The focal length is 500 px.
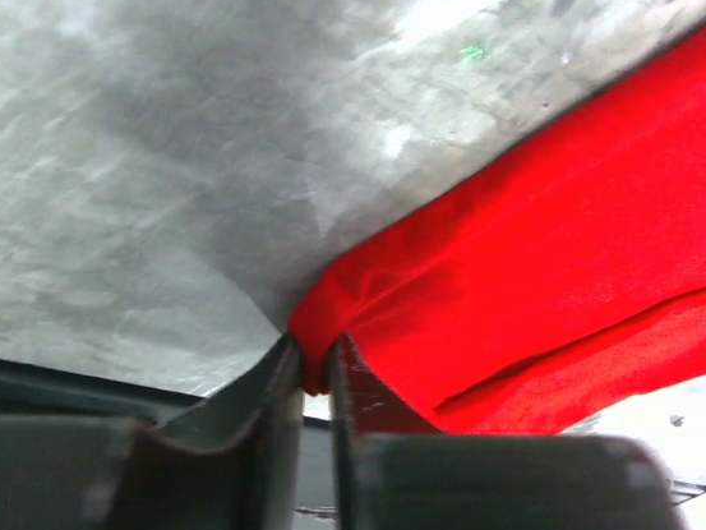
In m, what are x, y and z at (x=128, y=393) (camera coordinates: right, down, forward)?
(-0.068, 0.039, 0.147)

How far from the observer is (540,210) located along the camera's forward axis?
13.0cm

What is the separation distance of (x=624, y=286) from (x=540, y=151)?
0.083 m

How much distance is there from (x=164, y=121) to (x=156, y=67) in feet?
0.033

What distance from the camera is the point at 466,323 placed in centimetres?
16.3

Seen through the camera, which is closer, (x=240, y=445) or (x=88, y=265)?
(x=240, y=445)

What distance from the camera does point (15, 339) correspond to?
0.387 ft

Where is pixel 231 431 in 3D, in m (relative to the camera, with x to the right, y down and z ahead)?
(-0.018, 0.024, 0.072)

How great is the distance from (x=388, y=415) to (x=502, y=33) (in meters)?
0.072

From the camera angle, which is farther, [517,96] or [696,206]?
[696,206]

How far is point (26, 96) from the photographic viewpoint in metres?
0.078

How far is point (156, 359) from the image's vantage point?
13.9 centimetres

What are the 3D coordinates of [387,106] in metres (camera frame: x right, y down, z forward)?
(0.007, -0.031, 0.099)

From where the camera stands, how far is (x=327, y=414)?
0.645ft

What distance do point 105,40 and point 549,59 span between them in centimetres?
8.1

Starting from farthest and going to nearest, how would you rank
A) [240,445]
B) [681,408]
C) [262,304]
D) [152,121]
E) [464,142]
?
[681,408] > [262,304] > [464,142] > [152,121] > [240,445]

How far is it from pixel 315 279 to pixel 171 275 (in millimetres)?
36

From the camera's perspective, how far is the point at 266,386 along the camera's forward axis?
3.72 inches

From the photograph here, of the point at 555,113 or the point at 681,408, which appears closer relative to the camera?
the point at 555,113

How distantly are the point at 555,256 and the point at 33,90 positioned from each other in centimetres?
13.3

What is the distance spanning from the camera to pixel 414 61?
0.305ft

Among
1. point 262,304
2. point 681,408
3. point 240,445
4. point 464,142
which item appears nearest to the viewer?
point 240,445

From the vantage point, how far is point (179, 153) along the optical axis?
0.093 metres
